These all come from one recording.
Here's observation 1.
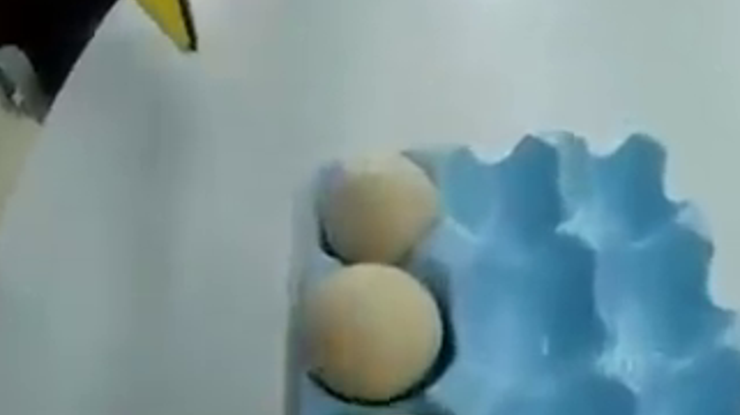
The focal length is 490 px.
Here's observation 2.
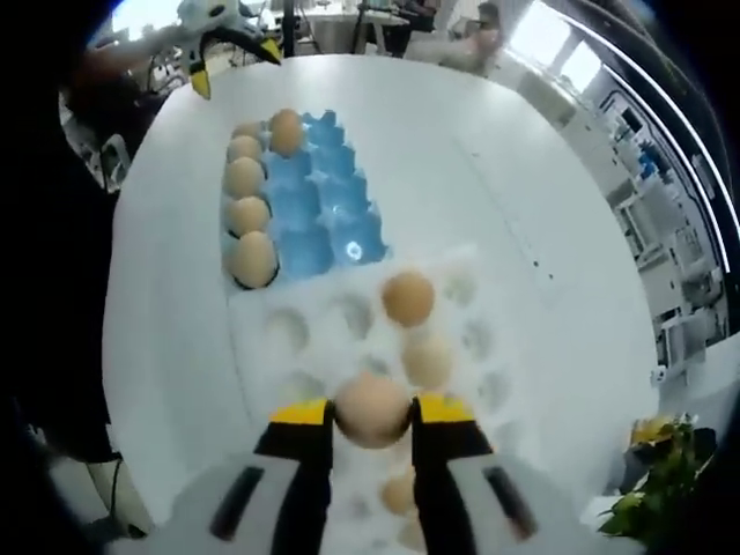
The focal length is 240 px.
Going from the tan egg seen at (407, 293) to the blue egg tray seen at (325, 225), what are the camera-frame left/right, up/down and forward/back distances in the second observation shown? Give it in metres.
Left 0.066 meters, up 0.058 meters and forward 0.021 meters
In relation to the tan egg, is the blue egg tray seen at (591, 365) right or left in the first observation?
Right
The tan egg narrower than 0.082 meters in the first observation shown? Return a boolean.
True
